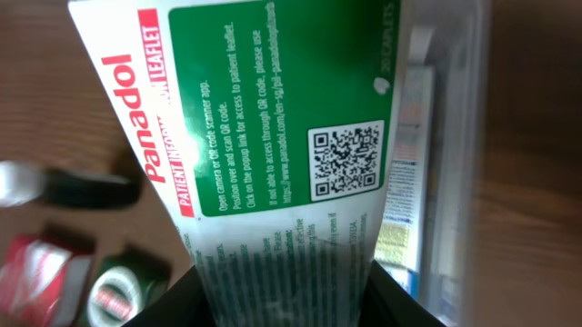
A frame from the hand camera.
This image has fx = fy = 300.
Pixel (x=43, y=168) appears at a camera distance of 36 centimeters.
Along the camera's viewing axis, pixel (x=35, y=39) is 41 centimeters out.
The range from the camera to pixel (x=450, y=88) is 23 centimeters.
Pixel (x=399, y=247) lies at roughly 19 centimeters from the camera.
Measured from the camera, the closer of pixel (x=436, y=259) and pixel (x=202, y=74) is pixel (x=202, y=74).
A string stretched from pixel (x=35, y=39) to pixel (x=202, y=74) would measure 52 centimeters.
